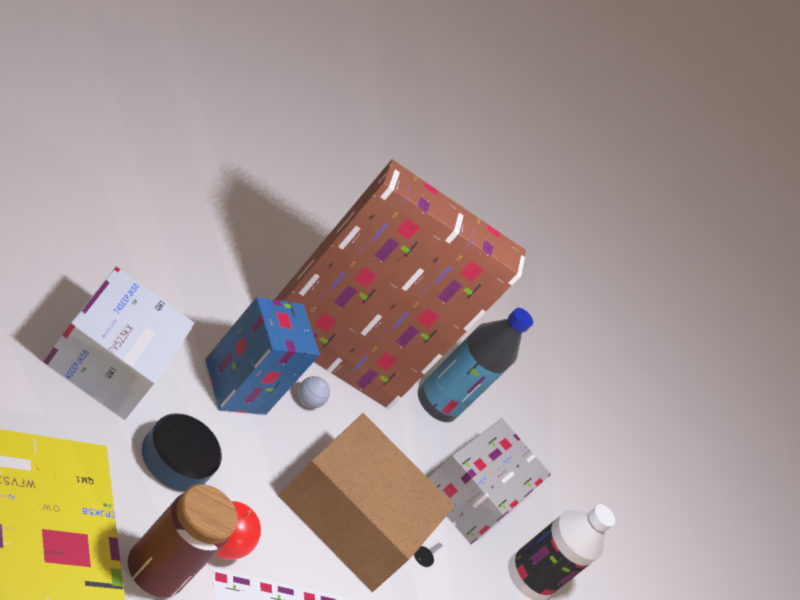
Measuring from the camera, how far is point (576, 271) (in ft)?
7.798

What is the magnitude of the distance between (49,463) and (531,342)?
867mm

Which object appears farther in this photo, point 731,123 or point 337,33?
point 731,123

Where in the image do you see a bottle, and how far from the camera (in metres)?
(560, 552), 1.780 metres

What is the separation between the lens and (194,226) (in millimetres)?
1909

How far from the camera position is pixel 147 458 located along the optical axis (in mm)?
1606

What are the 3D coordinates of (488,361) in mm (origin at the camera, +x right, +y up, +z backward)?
(112, -78, -1870)

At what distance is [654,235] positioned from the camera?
260.1cm

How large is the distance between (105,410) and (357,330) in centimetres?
34.9

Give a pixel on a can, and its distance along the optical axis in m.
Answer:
[181,451], 1.608 m

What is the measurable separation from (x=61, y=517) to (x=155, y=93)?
743 mm

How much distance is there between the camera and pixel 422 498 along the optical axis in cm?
171.7

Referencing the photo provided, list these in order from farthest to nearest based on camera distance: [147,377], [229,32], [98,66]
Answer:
1. [229,32]
2. [98,66]
3. [147,377]

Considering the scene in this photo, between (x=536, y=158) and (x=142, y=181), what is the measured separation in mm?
849

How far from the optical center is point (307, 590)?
163.5 centimetres

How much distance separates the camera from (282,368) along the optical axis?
5.561ft

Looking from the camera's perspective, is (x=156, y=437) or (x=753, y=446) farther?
(x=753, y=446)

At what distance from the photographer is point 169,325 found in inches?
65.44

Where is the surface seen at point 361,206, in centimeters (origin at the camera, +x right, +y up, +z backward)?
(-4.5, 11.0, -173.0)
